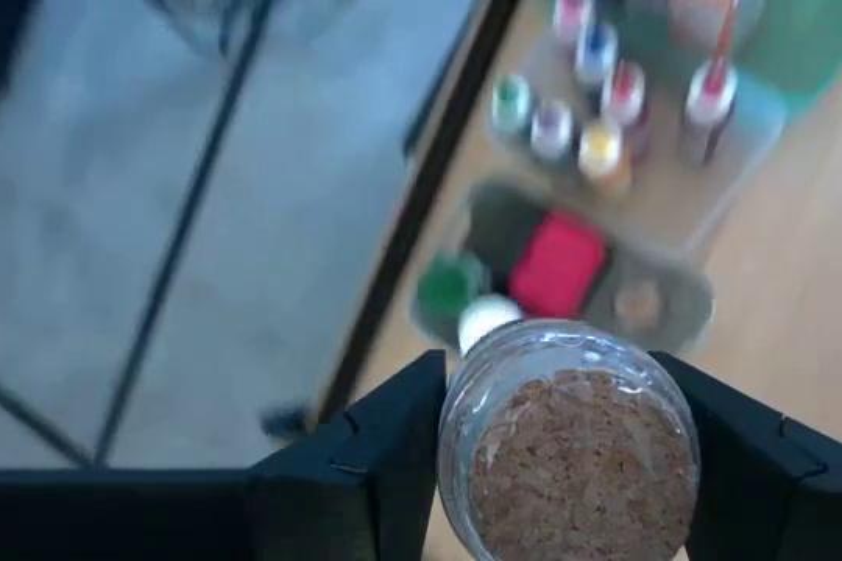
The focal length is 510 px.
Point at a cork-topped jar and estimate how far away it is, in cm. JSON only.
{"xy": [569, 444], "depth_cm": 6.7}
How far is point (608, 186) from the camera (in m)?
0.37
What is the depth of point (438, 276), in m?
0.35
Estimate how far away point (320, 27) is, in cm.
158.5
